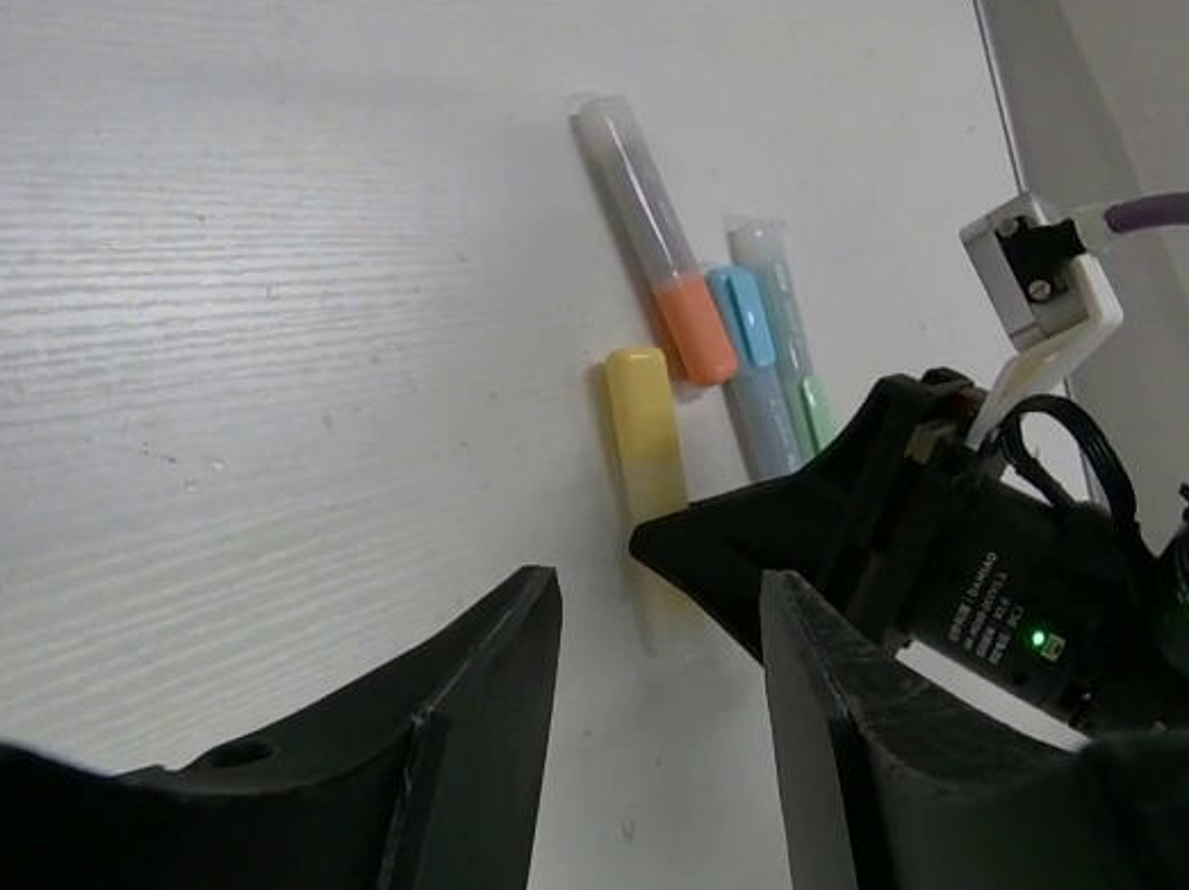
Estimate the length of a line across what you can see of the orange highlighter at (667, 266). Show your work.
True size ≈ 11.8 cm
Edge pixels: (594, 102), (719, 382)
Apparent size = √((719 - 594)² + (382 - 102)²) = 307 px
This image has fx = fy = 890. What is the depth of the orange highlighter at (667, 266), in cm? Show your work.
Depth = focal length × true size / apparent size = 890 × 11.8 / 307 = 34.2 cm
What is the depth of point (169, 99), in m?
0.240
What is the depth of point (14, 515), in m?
0.205
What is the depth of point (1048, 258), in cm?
23.7
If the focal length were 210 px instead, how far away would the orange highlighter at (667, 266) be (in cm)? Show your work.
Depth = focal length × true size / apparent size = 210 × 11.8 / 307 = 8.1 cm
